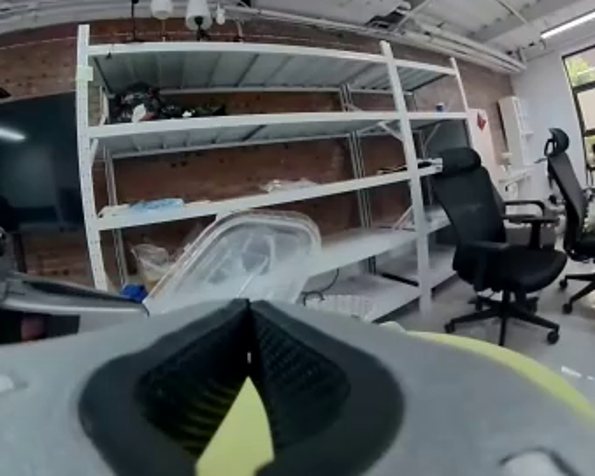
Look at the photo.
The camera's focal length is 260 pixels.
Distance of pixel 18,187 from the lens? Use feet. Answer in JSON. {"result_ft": 2.9}
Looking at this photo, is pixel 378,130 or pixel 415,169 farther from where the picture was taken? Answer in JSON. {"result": "pixel 378,130"}
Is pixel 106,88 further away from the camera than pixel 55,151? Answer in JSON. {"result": true}
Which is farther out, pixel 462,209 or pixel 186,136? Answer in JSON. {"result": "pixel 462,209"}
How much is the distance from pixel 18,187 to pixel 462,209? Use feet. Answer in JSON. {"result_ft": 8.4}
